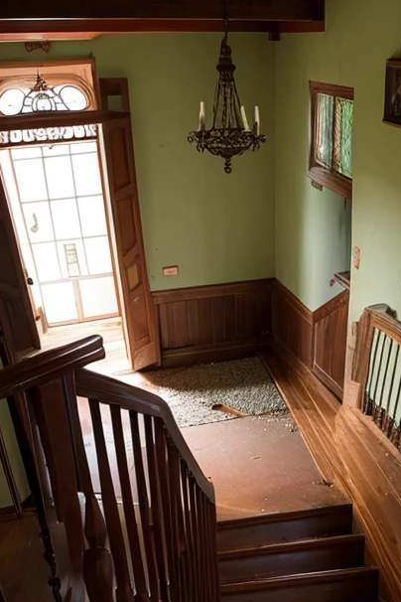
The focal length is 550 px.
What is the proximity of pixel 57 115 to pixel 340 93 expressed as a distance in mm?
2462

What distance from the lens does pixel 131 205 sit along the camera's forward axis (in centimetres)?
541

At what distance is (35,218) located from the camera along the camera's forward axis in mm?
6658

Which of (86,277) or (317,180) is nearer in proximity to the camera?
(317,180)

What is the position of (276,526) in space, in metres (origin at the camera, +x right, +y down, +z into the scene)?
(0.51, 1.51, 3.70)

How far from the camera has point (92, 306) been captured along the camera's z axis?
720 cm

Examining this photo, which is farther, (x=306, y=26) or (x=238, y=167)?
(x=238, y=167)

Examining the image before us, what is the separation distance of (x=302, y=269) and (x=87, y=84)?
286cm

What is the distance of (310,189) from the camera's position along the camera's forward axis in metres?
4.95

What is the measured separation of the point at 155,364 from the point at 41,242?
2.19 metres

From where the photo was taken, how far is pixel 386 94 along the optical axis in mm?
3338

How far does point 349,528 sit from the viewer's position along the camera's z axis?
370 centimetres

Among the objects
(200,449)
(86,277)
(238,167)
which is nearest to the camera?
(200,449)

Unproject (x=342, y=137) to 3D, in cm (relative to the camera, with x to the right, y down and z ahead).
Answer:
(112, -128, 429)

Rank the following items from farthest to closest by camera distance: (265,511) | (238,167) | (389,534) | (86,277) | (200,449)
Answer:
1. (86,277)
2. (238,167)
3. (200,449)
4. (265,511)
5. (389,534)

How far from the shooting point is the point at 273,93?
17.8ft

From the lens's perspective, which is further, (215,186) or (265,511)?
(215,186)

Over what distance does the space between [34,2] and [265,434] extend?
12.1 feet

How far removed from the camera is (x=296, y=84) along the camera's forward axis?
193 inches

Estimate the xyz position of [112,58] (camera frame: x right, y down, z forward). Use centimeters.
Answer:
(-80, -222, 498)

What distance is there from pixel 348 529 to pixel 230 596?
94 cm

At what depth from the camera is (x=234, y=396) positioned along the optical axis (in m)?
5.46

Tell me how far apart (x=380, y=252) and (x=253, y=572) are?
223 centimetres
